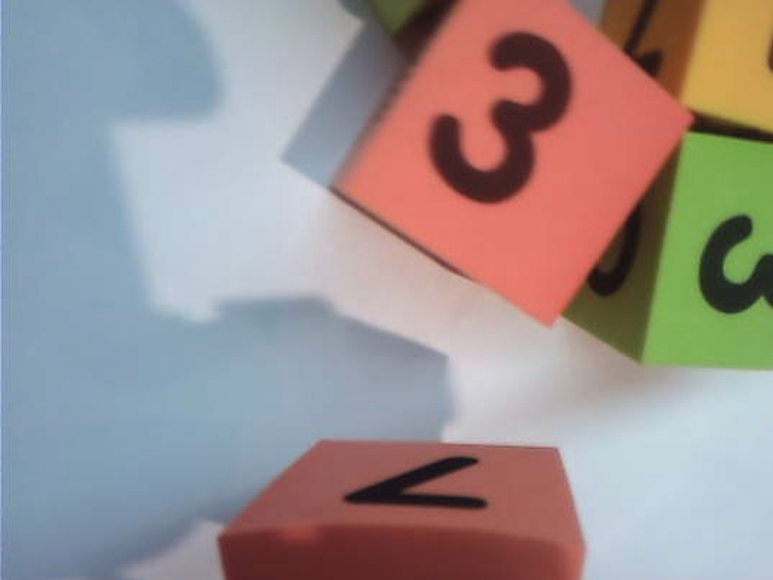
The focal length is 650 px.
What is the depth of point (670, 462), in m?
0.213
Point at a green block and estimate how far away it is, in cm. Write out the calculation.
Location: (740, 266)
Opposite edges: (707, 364), (740, 139)
Size in the image = √((740 - 707)² + (364 - 139)²) = 227 px
Real size ≈ 4.8 cm
Depth = focal length × real size / size in the image = 650 × 4.8 / 227 = 13.7 cm
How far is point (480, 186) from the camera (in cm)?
12.4
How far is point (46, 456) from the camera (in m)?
0.165
